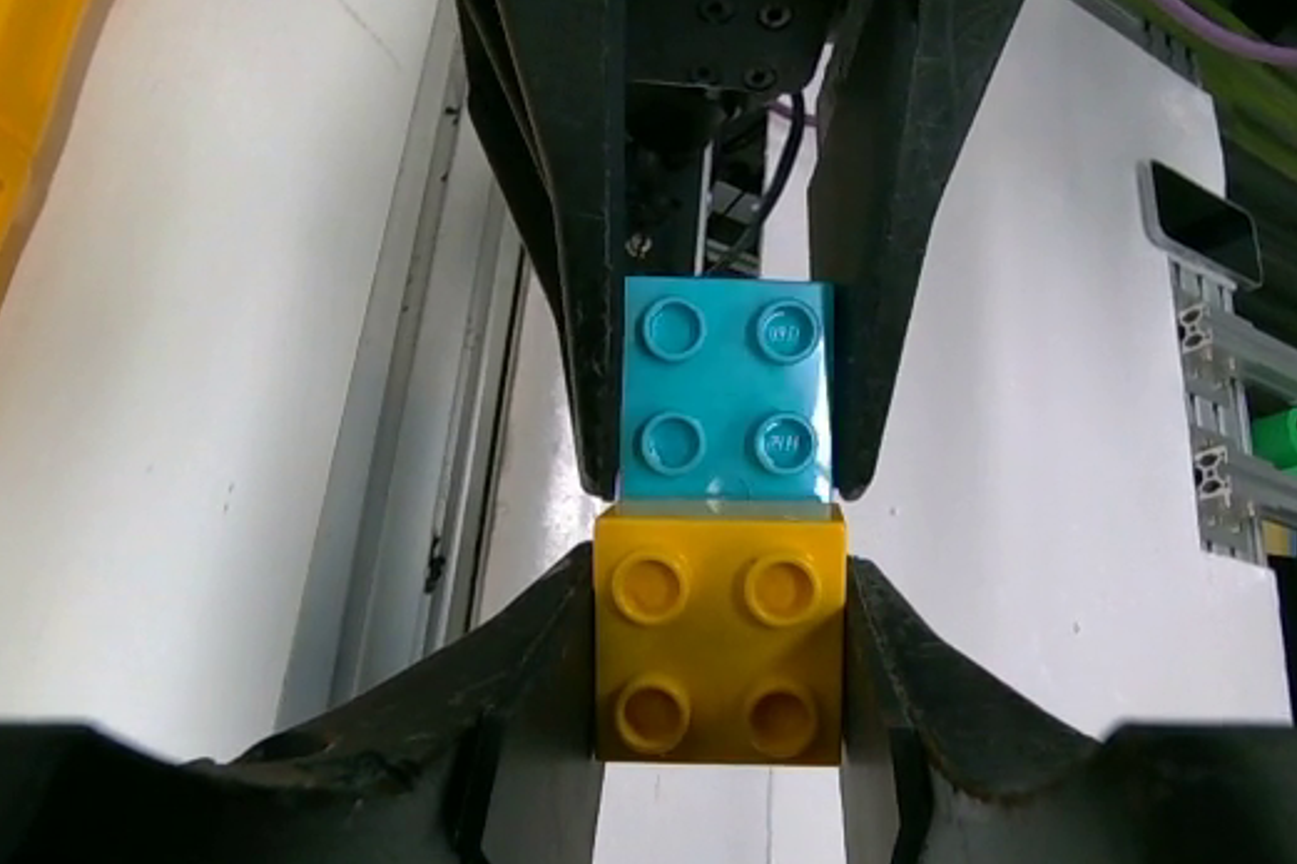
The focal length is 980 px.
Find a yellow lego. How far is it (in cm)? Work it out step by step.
Pixel: (718, 606)
Edges: (717, 760), (720, 518)
Span in pixels = sqrt((720 - 717)**2 + (760 - 518)**2) = 242 px
Actual span ~ 3.1 cm
Depth = focal length * actual span / span in pixels = 980 * 3.1 / 242 = 12.6 cm
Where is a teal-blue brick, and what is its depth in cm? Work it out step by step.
Pixel: (728, 392)
Edges: (623, 388), (827, 388)
Span in pixels = 827 - 623 = 204 px
Actual span ~ 2.9 cm
Depth = focal length * actual span / span in pixels = 980 * 2.9 / 204 = 13.9 cm
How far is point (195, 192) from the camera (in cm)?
39.0
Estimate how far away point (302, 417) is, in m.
0.389
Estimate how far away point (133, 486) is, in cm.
35.0
